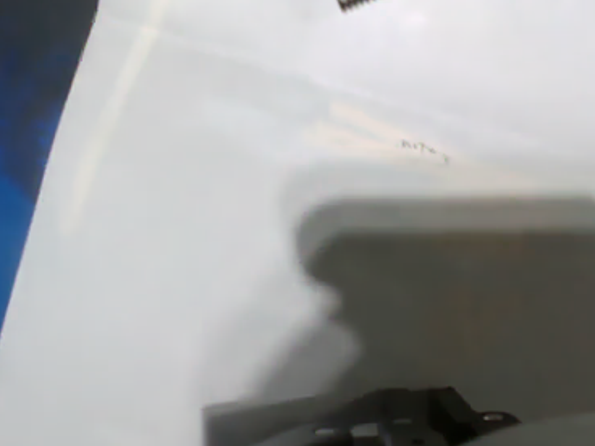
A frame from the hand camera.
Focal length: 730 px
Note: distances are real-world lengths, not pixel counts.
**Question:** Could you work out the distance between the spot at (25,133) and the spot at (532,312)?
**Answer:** Best guess: 16.6 cm.

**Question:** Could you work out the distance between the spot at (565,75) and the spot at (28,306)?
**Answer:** Best guess: 17.8 cm.

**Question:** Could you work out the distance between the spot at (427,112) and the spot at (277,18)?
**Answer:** Best guess: 5.3 cm.

